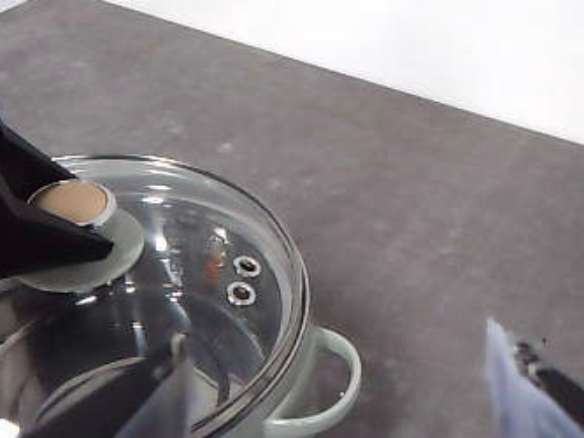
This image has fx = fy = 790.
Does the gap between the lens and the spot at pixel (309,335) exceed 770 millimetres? no
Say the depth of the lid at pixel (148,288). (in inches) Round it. approx. 21 inches
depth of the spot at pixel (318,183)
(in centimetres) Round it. approx. 77 centimetres
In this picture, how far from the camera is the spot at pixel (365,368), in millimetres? approx. 590 millimetres
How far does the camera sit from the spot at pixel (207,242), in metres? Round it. approx. 0.51 metres
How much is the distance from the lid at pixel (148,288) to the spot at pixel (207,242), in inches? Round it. approx. 2 inches
